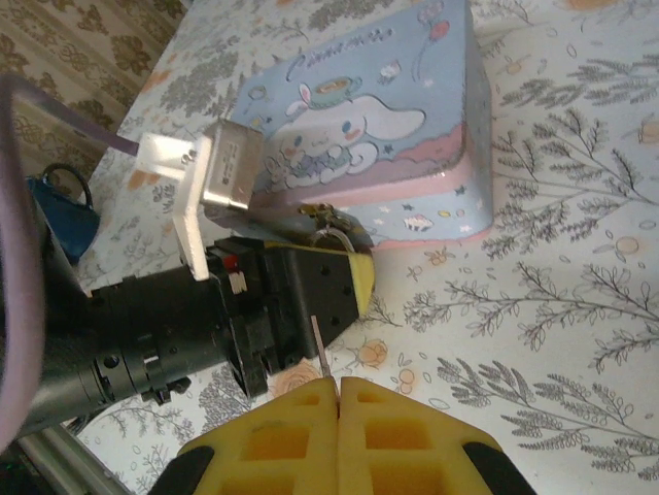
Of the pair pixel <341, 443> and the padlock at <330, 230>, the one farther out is the padlock at <330, 230>.
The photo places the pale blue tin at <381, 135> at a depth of 208 mm.
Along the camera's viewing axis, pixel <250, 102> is 293 mm out.
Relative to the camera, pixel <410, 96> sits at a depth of 208 mm.
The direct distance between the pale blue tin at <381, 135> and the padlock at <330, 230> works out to 59 mm.
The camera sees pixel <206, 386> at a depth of 303 mm.
